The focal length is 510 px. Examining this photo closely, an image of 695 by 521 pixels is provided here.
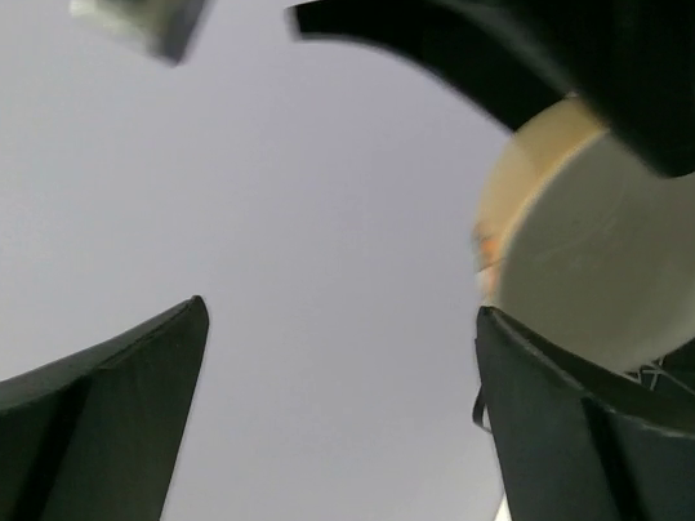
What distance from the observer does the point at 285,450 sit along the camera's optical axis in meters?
0.597

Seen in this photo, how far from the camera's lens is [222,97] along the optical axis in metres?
0.569

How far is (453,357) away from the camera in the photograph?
63.3 centimetres

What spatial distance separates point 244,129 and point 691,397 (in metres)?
0.510

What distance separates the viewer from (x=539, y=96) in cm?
19.4

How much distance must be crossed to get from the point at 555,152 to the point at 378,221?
0.512 metres

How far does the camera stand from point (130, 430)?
0.104 m

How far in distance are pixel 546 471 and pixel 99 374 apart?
0.083 meters

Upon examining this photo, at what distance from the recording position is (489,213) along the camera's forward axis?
6.39 inches

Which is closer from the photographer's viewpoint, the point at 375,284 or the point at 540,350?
the point at 540,350

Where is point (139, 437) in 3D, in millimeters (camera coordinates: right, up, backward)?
(-44, -38, -108)

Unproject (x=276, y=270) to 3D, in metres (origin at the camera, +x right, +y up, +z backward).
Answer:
(-0.088, -0.012, -0.632)

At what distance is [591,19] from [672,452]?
0.101m

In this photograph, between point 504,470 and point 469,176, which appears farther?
point 469,176

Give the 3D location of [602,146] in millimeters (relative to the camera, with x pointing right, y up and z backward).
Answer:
(74, 33, -143)

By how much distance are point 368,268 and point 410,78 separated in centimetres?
27.6

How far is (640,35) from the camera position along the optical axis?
118 millimetres

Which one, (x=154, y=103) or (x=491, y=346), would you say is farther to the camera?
(x=154, y=103)

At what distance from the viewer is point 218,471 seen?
23.11 inches

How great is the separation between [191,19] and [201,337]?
4.29 inches

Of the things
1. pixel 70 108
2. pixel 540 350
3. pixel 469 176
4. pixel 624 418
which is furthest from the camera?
pixel 469 176

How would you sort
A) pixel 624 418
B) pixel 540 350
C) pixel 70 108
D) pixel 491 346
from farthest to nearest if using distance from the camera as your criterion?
pixel 70 108
pixel 491 346
pixel 540 350
pixel 624 418

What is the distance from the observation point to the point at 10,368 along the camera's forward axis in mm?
548
